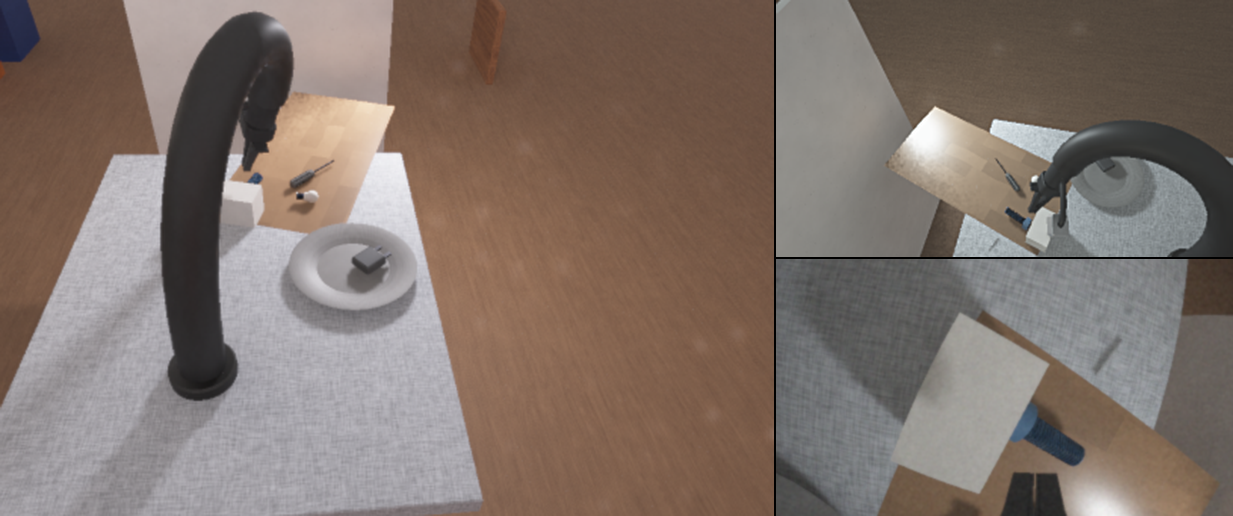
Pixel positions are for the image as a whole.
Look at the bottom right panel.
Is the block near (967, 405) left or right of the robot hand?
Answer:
left
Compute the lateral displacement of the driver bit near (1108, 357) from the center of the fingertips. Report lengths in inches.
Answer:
right by 2.4 inches
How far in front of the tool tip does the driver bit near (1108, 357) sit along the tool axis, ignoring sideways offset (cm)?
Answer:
about 11.7 centimetres
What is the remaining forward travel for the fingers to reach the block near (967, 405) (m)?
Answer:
about 0.022 metres
